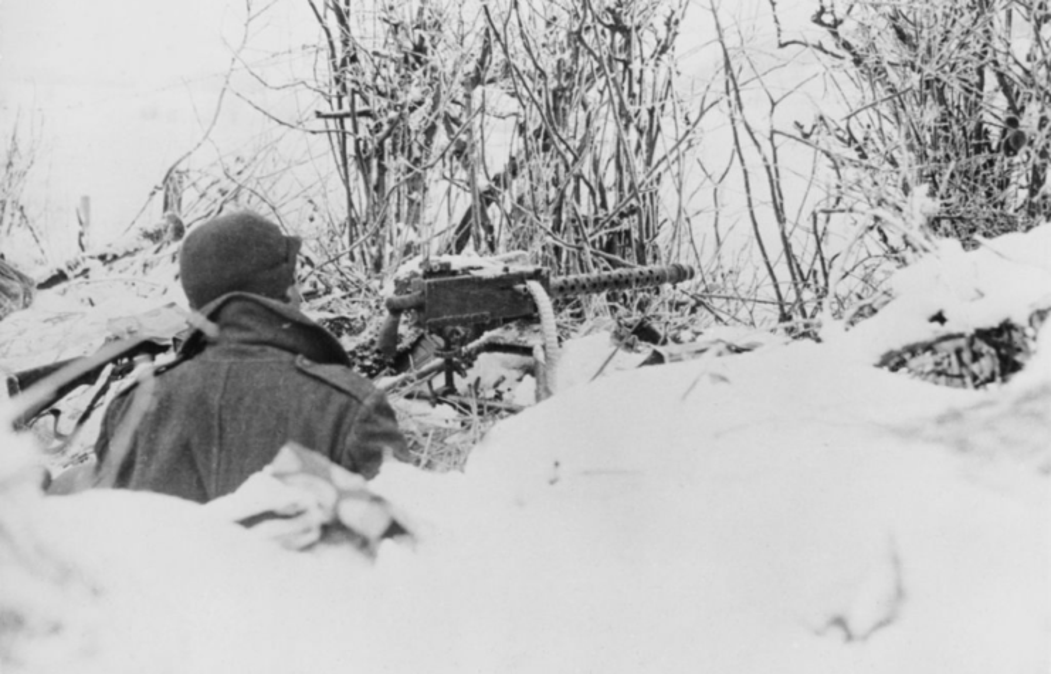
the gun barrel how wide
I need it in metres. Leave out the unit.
0.06
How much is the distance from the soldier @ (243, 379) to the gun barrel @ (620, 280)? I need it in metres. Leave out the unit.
1.43
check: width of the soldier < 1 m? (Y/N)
Y
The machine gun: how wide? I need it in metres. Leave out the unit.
0.15
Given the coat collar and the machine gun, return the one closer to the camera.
coat collar
